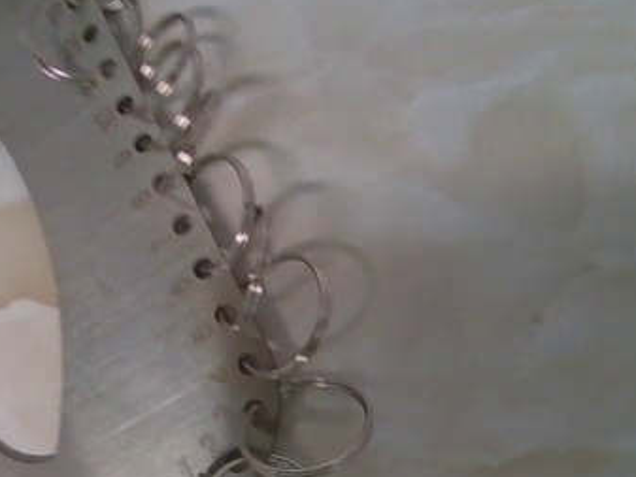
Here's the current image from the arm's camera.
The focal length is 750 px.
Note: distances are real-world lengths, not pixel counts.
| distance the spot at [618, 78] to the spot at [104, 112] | 99 millimeters |
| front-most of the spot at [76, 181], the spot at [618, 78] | the spot at [618, 78] |
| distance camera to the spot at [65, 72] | 163 millimeters |
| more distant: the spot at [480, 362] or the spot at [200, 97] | the spot at [200, 97] |
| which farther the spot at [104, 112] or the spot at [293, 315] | the spot at [104, 112] |
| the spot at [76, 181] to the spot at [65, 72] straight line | 26 millimeters |
